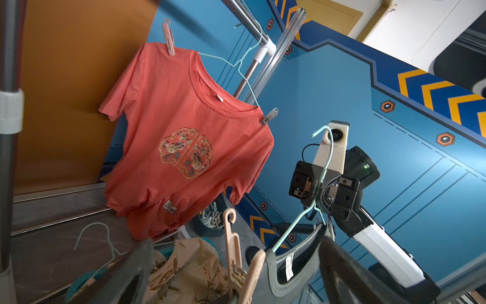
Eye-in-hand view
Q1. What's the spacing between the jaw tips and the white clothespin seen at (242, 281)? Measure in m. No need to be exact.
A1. Distance is 0.06 m.

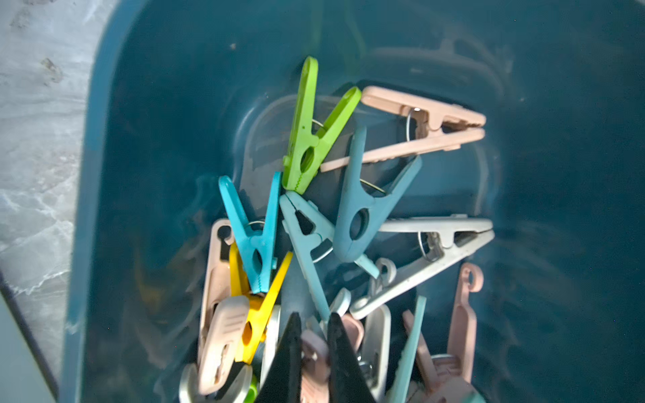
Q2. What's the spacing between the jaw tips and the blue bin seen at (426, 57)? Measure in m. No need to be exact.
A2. Distance is 0.12 m.

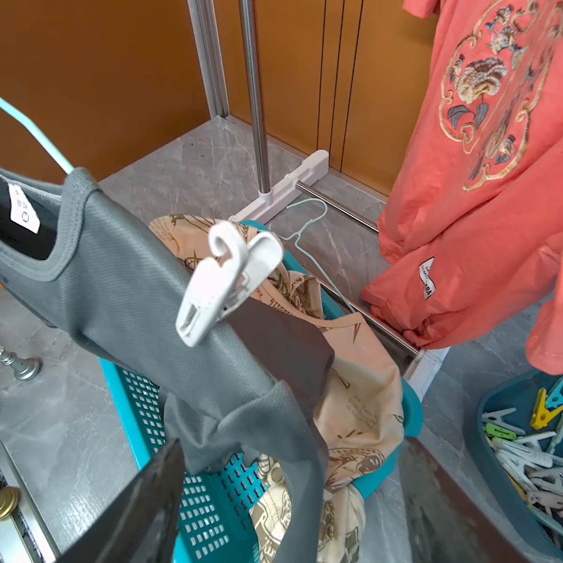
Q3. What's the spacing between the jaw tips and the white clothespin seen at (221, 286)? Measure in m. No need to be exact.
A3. Distance is 0.06 m.

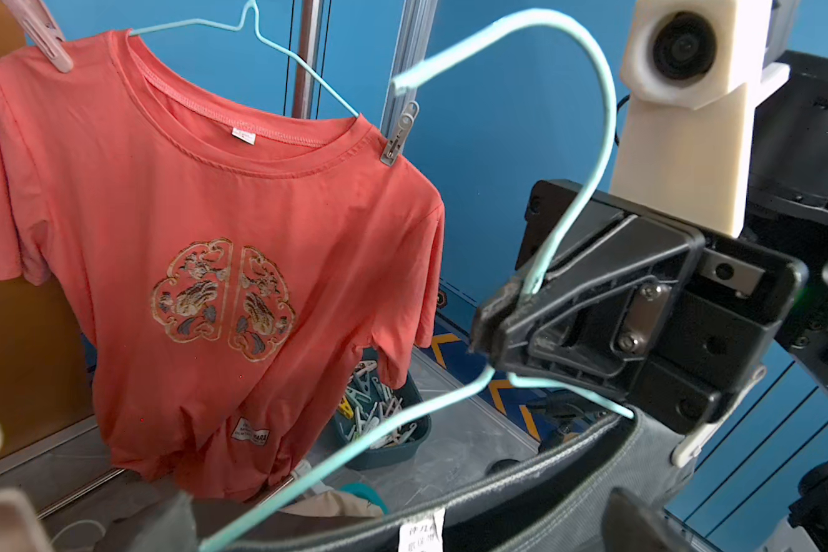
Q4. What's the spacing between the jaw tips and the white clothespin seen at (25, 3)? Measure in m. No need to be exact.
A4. Distance is 0.43 m.

